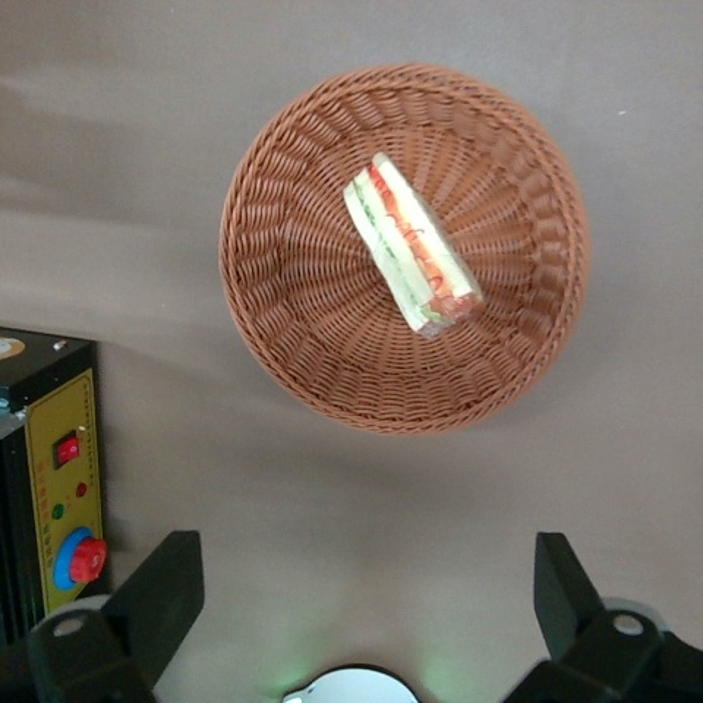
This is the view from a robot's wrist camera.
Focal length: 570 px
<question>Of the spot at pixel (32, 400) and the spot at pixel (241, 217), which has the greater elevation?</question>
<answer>the spot at pixel (32, 400)</answer>
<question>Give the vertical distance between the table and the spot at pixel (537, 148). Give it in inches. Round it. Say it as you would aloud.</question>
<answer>two inches</answer>
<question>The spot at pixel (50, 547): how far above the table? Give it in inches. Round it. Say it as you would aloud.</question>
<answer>four inches</answer>
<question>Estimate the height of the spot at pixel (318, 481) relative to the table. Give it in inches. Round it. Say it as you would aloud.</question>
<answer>zero inches</answer>
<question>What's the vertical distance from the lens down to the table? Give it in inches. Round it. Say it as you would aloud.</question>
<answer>twenty inches</answer>
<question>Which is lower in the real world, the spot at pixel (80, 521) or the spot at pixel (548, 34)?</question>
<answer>the spot at pixel (548, 34)</answer>
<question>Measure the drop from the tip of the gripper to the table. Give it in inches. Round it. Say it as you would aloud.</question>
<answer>fourteen inches</answer>
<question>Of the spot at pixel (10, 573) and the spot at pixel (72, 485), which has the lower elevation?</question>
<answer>the spot at pixel (72, 485)</answer>
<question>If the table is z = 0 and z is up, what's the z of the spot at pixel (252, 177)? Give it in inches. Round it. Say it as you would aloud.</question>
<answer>two inches</answer>
